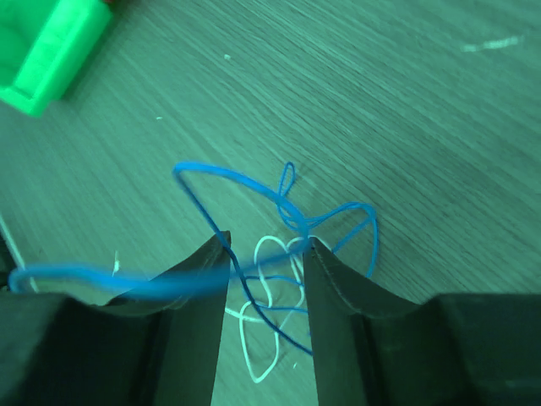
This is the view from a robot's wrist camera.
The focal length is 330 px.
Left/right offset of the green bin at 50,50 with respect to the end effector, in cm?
Left 17.8 centimetres.

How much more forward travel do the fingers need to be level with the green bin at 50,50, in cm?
18.3 centimetres.

